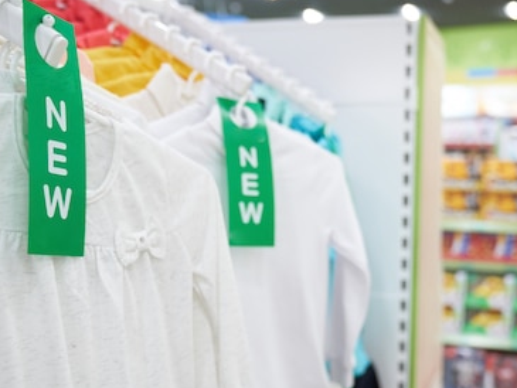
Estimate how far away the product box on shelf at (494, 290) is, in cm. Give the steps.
Edge pixels: (467, 292), (515, 292)
Physical size ≈ 31.5 cm
Size in the image = 515 - 467 = 48 px
Focal length ≈ 660 px
Distance from the camera = focal length · physical size / size in the image = 660 · 31.5 / 48 = 433.1 cm
